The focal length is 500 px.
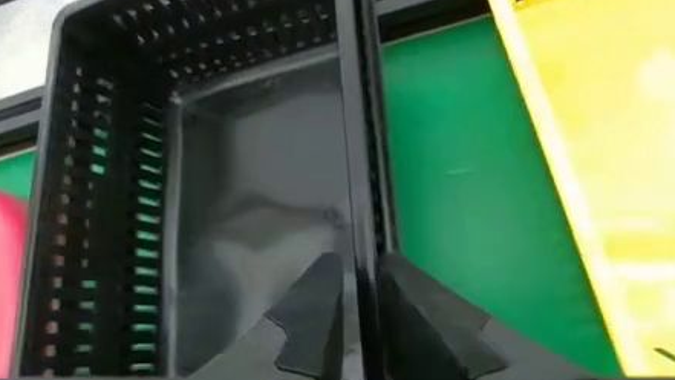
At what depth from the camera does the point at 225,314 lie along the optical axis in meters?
0.176

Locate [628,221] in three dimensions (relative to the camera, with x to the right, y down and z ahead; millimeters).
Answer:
(90, 10, 157)

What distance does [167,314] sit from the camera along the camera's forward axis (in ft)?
0.591

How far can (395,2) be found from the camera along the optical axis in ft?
0.612

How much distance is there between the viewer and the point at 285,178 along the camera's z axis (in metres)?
0.185

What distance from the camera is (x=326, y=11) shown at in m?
0.180

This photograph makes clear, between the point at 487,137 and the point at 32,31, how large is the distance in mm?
1626

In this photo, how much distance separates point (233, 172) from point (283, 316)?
0.125m

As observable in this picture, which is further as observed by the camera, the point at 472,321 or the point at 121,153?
the point at 121,153

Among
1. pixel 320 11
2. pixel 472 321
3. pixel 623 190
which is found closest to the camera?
pixel 472 321

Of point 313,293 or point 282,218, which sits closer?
point 313,293

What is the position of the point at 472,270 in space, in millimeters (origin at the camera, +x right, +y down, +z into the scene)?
(44, 27, 167)

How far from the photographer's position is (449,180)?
17.7 cm

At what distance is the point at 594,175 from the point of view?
16.2 cm

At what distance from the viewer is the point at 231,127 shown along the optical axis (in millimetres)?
198

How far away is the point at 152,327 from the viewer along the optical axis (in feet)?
0.580

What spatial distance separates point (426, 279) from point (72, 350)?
0.119 meters

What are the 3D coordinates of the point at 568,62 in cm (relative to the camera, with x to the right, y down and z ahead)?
(7.9, -4.4, 17.3)

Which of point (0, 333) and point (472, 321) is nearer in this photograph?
point (472, 321)

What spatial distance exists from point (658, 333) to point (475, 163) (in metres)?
0.074

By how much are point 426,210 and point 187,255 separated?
3.58 inches

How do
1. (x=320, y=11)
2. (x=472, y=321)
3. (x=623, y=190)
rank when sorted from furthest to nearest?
(x=320, y=11), (x=623, y=190), (x=472, y=321)

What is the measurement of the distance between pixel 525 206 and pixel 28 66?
5.214 feet
